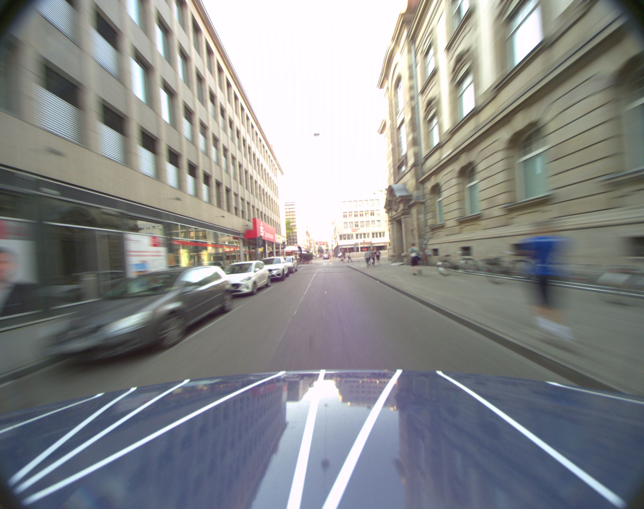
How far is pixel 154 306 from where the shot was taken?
4256 millimetres

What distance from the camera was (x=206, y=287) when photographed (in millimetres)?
6100

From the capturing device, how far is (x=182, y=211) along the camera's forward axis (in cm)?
1246

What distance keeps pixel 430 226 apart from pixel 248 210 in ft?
59.1

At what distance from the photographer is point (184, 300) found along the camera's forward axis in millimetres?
4709

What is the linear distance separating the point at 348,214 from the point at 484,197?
59565mm

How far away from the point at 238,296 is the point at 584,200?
11719mm

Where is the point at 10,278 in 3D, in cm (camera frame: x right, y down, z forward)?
(-772, 54, 559)

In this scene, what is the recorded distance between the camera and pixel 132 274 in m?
9.06

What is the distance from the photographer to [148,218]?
10.2 metres

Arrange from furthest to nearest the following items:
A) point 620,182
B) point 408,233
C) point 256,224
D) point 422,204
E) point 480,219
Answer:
point 256,224 → point 408,233 → point 422,204 → point 480,219 → point 620,182

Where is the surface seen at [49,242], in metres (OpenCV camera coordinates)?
(-7.73, -0.41, 6.39)

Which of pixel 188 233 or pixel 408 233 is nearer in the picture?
pixel 188 233

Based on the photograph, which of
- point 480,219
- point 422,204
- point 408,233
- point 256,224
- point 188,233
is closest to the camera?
point 480,219

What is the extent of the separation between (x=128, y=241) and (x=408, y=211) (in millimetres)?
17357

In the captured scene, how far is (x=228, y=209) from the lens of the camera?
19507mm

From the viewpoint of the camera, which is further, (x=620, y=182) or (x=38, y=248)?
(x=38, y=248)

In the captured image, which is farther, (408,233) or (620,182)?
(408,233)

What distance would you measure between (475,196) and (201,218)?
16098mm

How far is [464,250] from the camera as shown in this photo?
12.2 m

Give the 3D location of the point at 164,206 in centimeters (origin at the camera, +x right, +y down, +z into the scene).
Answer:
(-776, -247, 1108)

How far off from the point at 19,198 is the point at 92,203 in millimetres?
1983

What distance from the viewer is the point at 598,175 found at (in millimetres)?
6177
